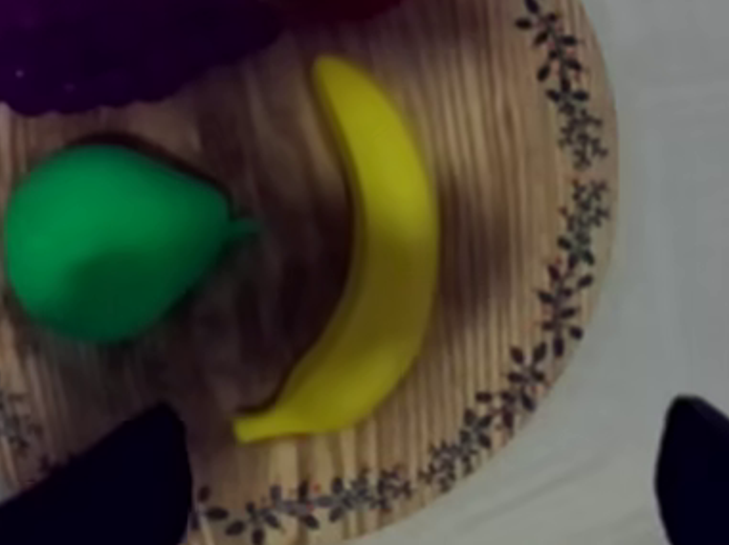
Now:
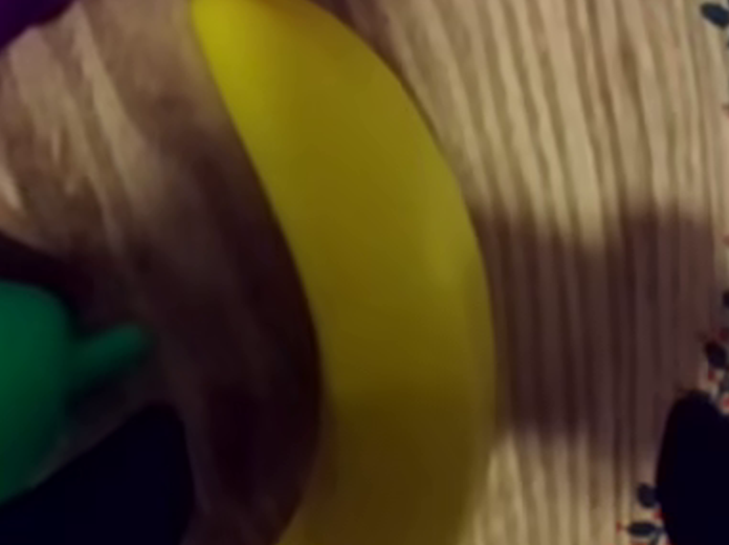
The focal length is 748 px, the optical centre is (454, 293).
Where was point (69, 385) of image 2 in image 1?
[224, 237]
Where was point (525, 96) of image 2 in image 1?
[457, 130]
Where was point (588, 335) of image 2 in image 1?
[483, 255]
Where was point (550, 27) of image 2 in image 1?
[470, 98]
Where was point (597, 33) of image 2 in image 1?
[493, 102]
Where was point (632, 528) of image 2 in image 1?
[510, 376]
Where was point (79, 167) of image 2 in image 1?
[236, 136]
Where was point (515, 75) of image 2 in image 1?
[453, 119]
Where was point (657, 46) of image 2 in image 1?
[522, 110]
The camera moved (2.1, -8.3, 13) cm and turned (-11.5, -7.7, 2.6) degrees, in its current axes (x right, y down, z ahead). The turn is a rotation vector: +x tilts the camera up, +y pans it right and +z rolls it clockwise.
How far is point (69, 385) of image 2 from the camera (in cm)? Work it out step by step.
Match in image 1: (224, 237)
Lens distortion: too large to triangulate
Depth by eye ~ 12.0 cm
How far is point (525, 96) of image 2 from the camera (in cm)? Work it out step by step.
Match in image 1: (457, 130)
Lens distortion: small
With the camera's turn undone = (457, 130) rotated by (11.5, 7.7, -2.6) degrees = (551, -42)
Disparity in y = -42 - 96 = -138 px
Pixels from centre = -42 - 293 = -335 px
Depth = (focal length * move down - pixels from centre * move ahead) / disparity = (748 * (-8.3) - (-335) * 13) / (-138) = (-6208.4 - (-4355)) / (-138) = -1853.4 / (-138) = 13.4 cm
